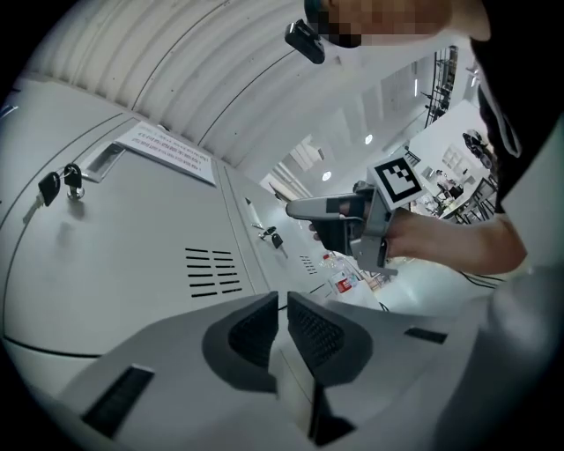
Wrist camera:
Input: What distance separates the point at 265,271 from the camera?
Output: approx. 0.22m
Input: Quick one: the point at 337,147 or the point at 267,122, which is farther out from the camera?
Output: the point at 337,147
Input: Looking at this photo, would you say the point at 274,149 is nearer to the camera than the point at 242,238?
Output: no
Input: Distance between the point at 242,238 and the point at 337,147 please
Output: approx. 5.86m
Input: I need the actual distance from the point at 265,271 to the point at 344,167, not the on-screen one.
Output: approx. 6.65m
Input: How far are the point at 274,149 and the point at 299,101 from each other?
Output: approx. 0.60m
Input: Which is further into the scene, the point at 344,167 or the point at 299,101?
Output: the point at 344,167
